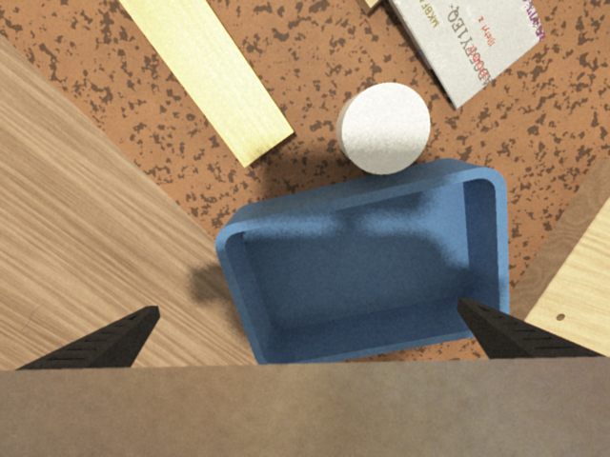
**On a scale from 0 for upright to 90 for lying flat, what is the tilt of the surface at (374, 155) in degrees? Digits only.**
90

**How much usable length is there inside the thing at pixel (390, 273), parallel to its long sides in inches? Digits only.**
4.2

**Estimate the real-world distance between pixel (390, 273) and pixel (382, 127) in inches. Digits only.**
3.0

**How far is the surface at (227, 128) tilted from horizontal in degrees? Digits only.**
0

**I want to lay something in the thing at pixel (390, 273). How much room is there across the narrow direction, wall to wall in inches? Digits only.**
2.7

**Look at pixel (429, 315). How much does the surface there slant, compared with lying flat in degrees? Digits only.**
90

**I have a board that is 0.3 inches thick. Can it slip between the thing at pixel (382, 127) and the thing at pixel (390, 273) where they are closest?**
No

